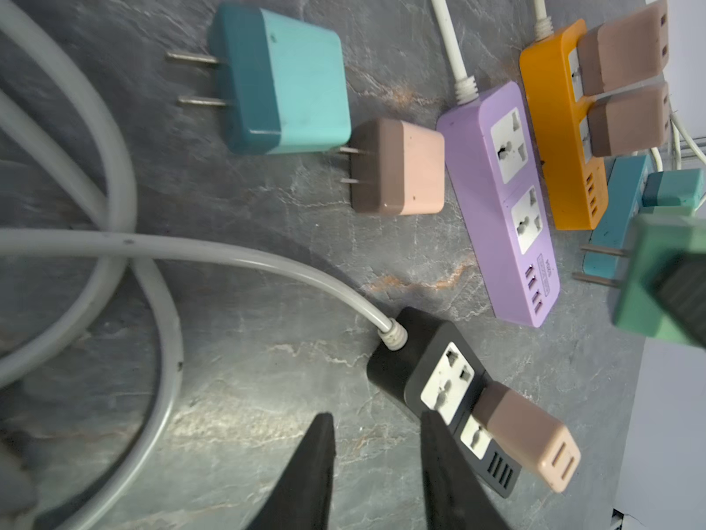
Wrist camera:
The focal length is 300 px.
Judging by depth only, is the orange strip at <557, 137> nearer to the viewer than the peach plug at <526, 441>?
no
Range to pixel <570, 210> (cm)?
roughly 26.4 centimeters
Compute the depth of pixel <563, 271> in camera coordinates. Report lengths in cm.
roughly 30.4 centimeters
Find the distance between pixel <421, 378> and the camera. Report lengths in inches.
roughly 6.0 inches
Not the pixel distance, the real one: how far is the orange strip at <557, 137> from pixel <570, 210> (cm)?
roughly 6.7 centimeters
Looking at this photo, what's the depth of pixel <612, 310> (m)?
roughly 0.116 meters
